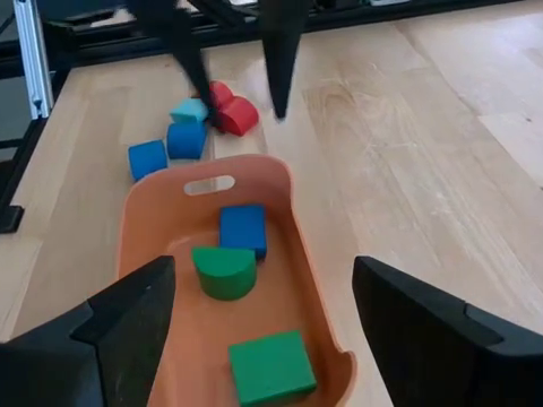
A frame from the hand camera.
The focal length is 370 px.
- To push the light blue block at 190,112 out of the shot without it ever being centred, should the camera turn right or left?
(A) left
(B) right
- B
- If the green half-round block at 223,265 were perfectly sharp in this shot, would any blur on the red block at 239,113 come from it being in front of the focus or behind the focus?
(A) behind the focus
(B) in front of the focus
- A
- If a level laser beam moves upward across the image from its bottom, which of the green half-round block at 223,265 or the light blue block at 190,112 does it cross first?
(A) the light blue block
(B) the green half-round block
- B
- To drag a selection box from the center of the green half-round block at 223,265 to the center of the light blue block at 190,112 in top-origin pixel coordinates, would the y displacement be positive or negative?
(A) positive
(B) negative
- B
